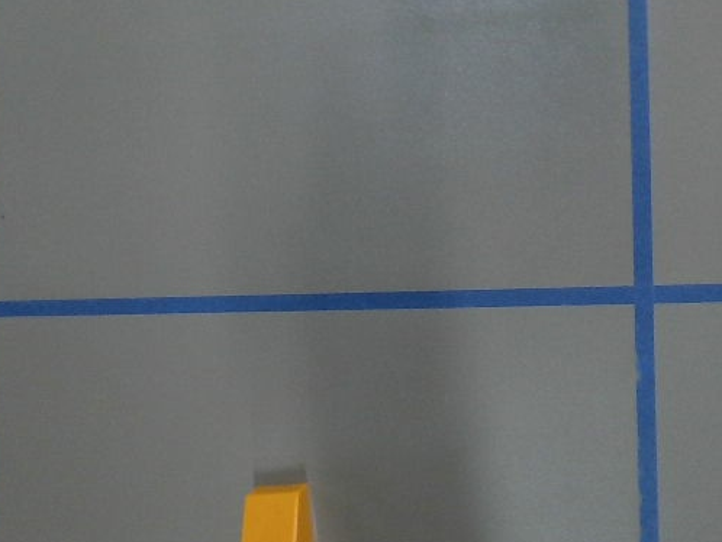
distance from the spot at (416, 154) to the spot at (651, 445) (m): 0.20
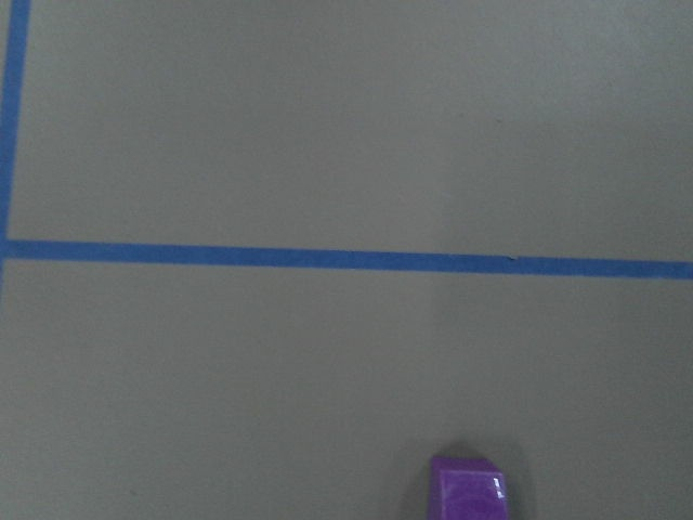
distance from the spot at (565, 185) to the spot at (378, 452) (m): 0.17
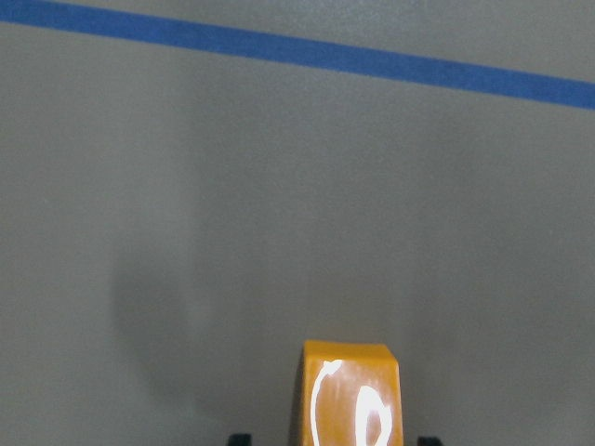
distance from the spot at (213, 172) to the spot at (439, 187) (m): 0.08
